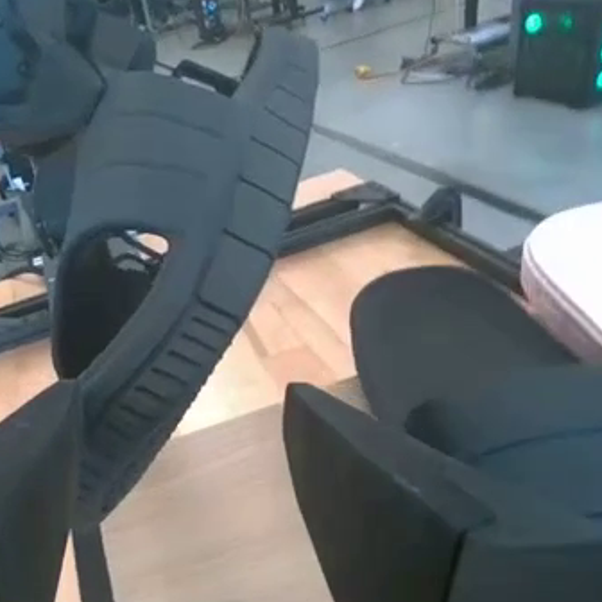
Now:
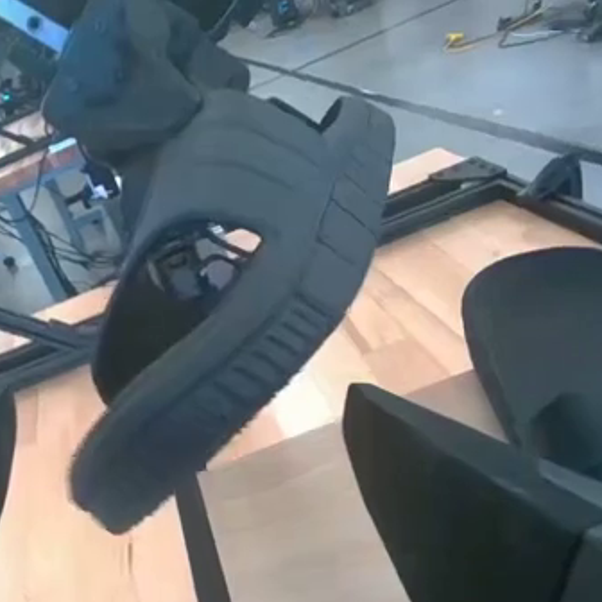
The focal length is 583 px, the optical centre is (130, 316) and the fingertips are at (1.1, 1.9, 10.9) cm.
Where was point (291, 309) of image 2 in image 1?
[197, 310]
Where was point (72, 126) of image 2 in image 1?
out of view
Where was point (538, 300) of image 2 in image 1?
[415, 312]
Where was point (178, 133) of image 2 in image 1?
[89, 122]
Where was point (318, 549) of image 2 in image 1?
[203, 544]
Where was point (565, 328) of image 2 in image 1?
[436, 339]
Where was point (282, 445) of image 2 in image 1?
[174, 442]
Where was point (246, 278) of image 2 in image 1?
[159, 279]
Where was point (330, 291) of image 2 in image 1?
[234, 292]
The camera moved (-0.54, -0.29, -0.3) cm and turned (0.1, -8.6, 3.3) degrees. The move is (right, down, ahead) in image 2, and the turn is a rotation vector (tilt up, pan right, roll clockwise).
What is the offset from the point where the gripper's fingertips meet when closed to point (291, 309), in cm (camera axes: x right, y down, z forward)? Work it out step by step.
Match in image 1: (197, 310)
Lens distortion: small
Corrected for the turn = (197, 310) rotated by (-0.1, 8.6, -3.3) degrees = (287, 304)
Disparity in y = 304 - 309 = -5 px, too small to triangulate
Depth by eye ≈ 13.5 cm
Right of the camera = (x - centre x) · depth / focal length = (291 - 130) · 13.5 / 583 = 3.7 cm
Down from the camera = (y - centre y) · depth / focal length = (309 - 316) · 13.5 / 583 = -0.2 cm
From the fingertips = (right, down, depth) - fingertips = (3.7, -0.2, 13.5) - (1.1, 1.9, 10.9) = (2.6, -2.1, 2.6) cm
Would closing now pinch that exact spot? no
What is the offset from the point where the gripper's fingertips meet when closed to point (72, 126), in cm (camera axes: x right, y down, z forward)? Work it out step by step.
Match in image 1: out of view, so can't triangulate
Depth by eye ≈ 24.0 cm
Right of the camera = (x - centre x) · depth / focal length = (72 - 130) · 24.0 / 583 = -2.4 cm
Down from the camera = (y - centre y) · depth / focal length = (126 - 316) · 24.0 / 583 = -7.8 cm
From the fingertips = (right, down, depth) - fingertips = (-2.4, -7.8, 24.0) - (1.1, 1.9, 10.9) = (-3.5, -9.7, 13.1) cm
Would closing now pinch that exact spot? no
